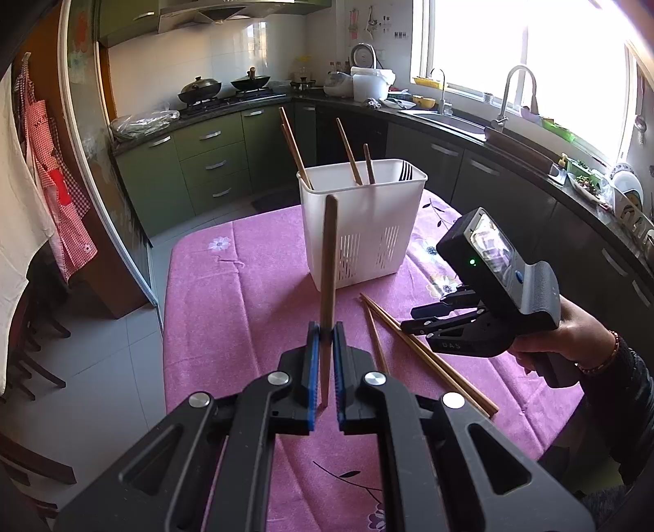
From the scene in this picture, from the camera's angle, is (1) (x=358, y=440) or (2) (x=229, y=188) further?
(2) (x=229, y=188)

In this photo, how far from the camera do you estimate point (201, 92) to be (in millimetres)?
1233

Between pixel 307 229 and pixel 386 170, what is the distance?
0.128m

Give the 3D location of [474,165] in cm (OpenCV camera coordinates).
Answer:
(55.9, -38.4, 76.1)

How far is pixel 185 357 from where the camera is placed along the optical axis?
0.272 metres

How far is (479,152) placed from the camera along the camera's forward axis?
2.347 feet

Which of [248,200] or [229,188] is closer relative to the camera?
[229,188]

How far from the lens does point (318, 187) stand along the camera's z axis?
28.6 centimetres

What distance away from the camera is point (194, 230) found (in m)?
1.661

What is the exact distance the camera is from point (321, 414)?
231 millimetres

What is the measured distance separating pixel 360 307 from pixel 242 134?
160.8 cm

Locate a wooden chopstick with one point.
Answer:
(329, 254)

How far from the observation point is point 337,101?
1220 mm

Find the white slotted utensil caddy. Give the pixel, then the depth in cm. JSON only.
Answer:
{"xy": [362, 229], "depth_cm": 28.3}

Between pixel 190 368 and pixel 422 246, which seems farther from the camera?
pixel 422 246

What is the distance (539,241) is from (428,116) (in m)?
0.836

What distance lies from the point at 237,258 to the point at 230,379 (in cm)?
20.6

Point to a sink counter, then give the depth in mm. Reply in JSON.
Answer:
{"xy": [470, 127], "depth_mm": 980}

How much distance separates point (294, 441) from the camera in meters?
0.210

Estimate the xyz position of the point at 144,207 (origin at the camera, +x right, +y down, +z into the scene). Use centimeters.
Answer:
(-121.7, -41.3, 134.3)
